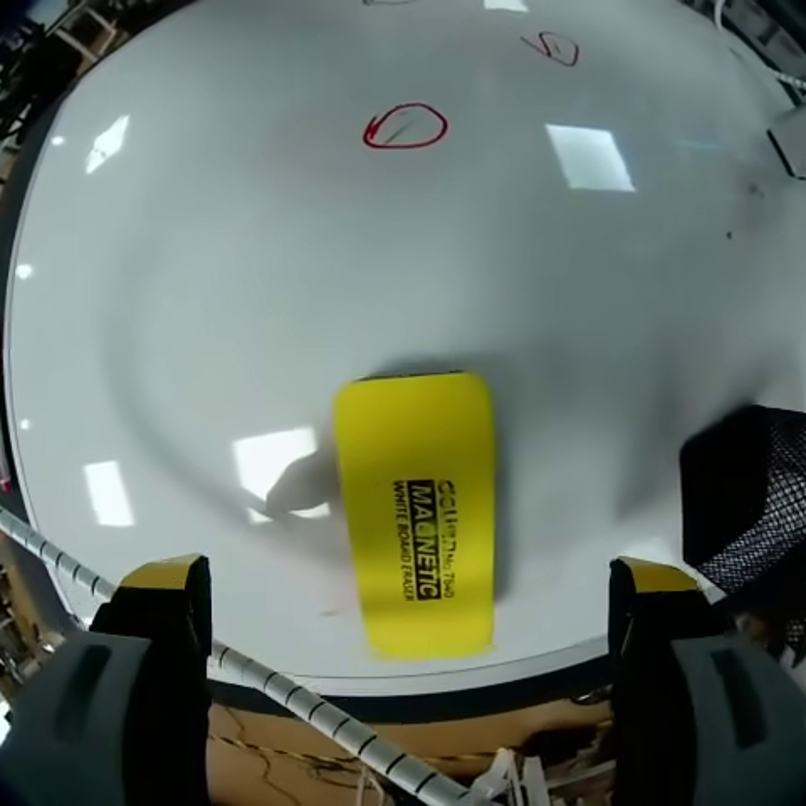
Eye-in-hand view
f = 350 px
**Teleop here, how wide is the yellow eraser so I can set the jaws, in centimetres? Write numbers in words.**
Five centimetres

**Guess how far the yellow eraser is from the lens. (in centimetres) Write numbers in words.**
Eleven centimetres

